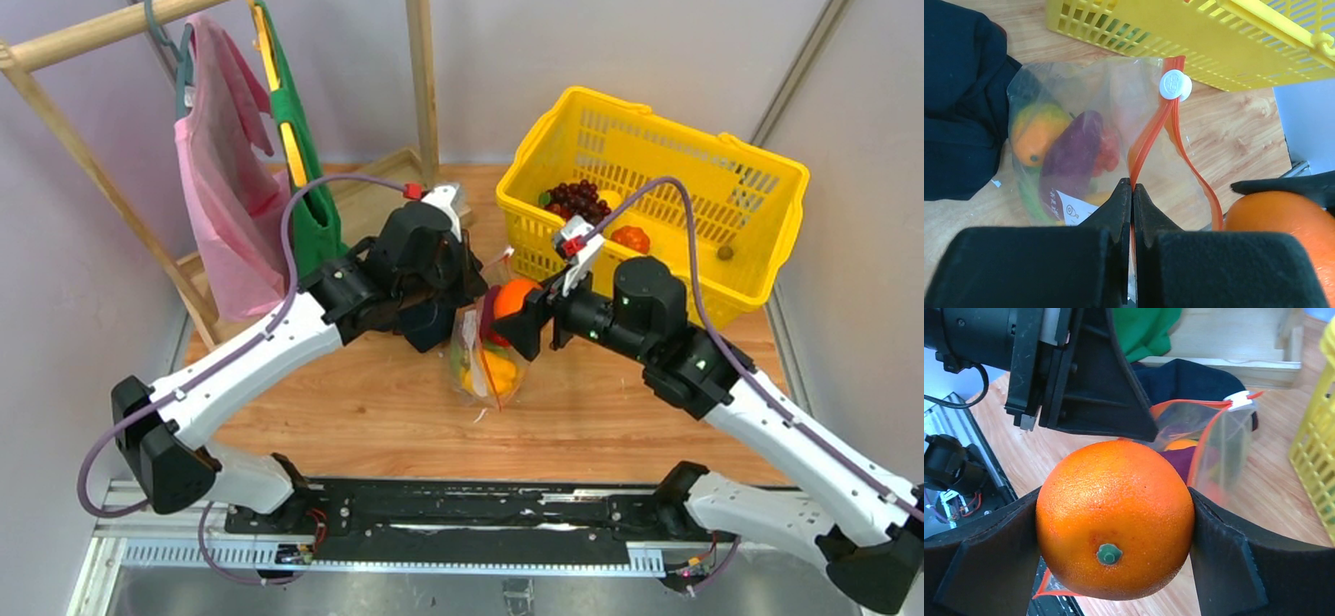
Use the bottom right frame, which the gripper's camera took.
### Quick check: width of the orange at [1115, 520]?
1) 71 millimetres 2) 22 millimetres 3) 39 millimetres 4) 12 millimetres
1

